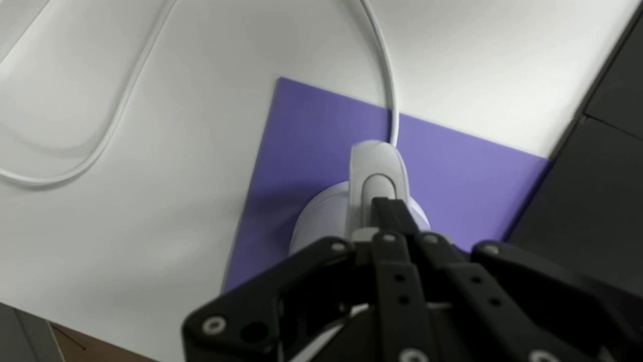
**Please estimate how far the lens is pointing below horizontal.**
About 77 degrees.

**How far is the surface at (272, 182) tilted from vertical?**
About 90 degrees.

